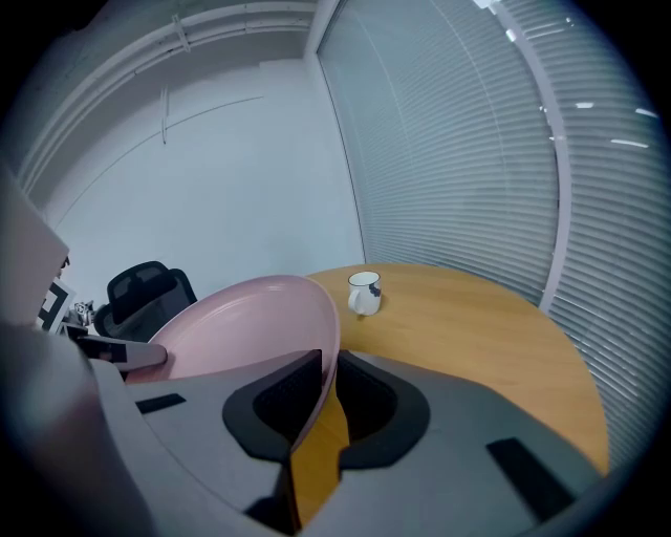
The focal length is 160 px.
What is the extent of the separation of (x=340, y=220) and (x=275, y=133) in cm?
85.2

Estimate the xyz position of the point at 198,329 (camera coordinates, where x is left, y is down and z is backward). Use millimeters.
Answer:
(178, 76, -162)

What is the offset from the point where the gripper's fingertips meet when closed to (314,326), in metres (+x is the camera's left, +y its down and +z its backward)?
(0.013, 0.000, -0.040)

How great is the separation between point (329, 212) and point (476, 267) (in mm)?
976

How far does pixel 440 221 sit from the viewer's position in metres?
0.560

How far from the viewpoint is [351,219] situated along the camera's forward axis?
1165mm

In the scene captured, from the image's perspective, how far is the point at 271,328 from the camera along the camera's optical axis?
0.163 m

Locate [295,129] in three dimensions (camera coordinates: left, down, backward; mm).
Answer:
(302, -1070, -943)

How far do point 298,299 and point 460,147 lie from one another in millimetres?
661

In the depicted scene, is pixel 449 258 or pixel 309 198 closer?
pixel 449 258

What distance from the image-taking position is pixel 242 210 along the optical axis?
105.8 centimetres

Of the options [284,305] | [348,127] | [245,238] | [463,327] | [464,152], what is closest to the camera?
[284,305]

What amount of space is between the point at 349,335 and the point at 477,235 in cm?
53.9

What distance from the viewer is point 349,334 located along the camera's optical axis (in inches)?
13.11

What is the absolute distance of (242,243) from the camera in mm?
1132

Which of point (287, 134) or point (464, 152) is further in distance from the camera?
point (287, 134)

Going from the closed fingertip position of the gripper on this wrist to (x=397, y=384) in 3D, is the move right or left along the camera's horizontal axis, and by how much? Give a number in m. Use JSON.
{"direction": "right", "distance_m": 0.036}

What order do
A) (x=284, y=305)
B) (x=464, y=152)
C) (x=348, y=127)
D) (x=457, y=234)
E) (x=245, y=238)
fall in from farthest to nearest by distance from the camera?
(x=245, y=238)
(x=348, y=127)
(x=457, y=234)
(x=464, y=152)
(x=284, y=305)

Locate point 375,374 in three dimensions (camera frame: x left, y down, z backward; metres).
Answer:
(-0.021, 0.053, -0.071)

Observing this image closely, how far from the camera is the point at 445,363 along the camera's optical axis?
0.695 ft

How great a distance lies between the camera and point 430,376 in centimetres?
6.5

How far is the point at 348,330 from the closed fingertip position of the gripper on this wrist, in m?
0.252

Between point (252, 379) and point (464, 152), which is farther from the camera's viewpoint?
point (464, 152)

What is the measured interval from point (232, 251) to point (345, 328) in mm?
1184

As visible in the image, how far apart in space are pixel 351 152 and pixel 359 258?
0.787 m

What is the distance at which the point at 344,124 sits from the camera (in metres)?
0.856

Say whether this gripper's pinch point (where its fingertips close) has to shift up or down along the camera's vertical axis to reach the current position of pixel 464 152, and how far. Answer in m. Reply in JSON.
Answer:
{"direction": "up", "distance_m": 0.439}
